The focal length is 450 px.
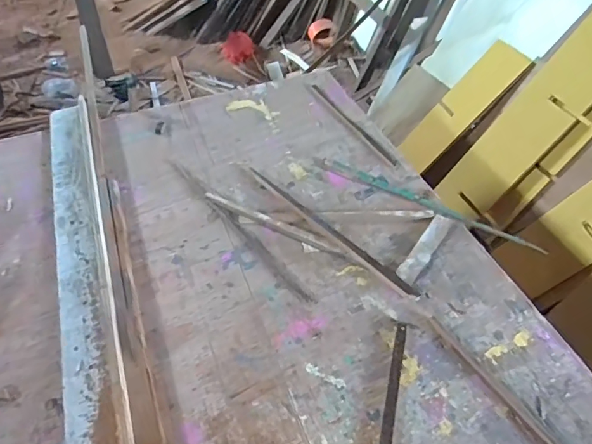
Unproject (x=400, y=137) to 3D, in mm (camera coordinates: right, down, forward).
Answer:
(509, -410, 2199)

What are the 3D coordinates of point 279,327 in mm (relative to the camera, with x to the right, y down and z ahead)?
(-28, 180, 768)

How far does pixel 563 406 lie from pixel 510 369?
0.276 feet

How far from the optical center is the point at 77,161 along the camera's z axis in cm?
105.8

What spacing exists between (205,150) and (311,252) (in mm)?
422

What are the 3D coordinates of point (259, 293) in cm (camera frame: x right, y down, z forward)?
(-6.6, 12.8, 81.1)

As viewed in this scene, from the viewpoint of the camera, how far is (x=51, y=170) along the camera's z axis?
1045 millimetres

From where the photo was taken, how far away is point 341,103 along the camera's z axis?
1.238 m

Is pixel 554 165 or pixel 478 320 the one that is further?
pixel 554 165

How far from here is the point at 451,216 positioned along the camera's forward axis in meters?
0.937

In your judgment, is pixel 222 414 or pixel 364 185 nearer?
pixel 222 414

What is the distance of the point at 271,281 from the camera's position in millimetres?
828

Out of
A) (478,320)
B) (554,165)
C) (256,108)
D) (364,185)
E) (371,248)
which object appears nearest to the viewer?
(478,320)

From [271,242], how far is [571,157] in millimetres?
1035

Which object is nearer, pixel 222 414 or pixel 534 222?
pixel 222 414

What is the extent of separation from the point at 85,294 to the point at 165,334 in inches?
6.71

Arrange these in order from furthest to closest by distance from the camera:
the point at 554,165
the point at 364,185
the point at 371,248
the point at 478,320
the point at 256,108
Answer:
the point at 554,165
the point at 256,108
the point at 364,185
the point at 371,248
the point at 478,320

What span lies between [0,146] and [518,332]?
1.285 m

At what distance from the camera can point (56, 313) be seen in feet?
2.567

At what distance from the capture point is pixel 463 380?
69.3 centimetres

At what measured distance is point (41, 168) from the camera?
3.470 ft

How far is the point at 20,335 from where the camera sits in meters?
0.760

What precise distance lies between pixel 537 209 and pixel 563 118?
295 millimetres
